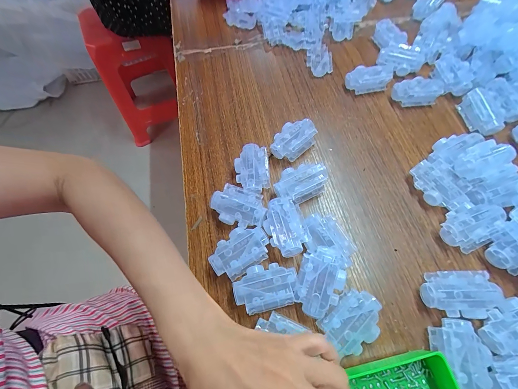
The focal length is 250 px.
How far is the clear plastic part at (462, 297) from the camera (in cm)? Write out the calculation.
Endpoints: (419, 294), (504, 295)
Physical span ≈ 8.9 cm
Span in the image = √((504 - 419)² + (295 - 294)²) = 85 px
Distance = focal length × physical span / span in the image = 250 × 8.9 / 85 = 26.2 cm
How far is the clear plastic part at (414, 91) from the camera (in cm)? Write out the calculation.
Endpoints: (391, 93), (444, 89)
Physical span ≈ 8.5 cm
Span in the image = √((444 - 391)² + (93 - 89)²) = 53 px
Distance = focal length × physical span / span in the image = 250 × 8.5 / 53 = 40.1 cm
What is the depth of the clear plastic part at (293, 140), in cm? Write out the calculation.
Endpoints: (273, 155), (313, 122)
Physical span ≈ 7.3 cm
Span in the image = √((313 - 273)² + (155 - 122)²) = 52 px
Distance = focal length × physical span / span in the image = 250 × 7.3 / 52 = 35.1 cm
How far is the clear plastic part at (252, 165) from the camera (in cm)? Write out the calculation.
Endpoints: (252, 143), (252, 192)
Physical span ≈ 6.6 cm
Span in the image = 192 - 143 = 49 px
Distance = focal length × physical span / span in the image = 250 × 6.6 / 49 = 33.7 cm
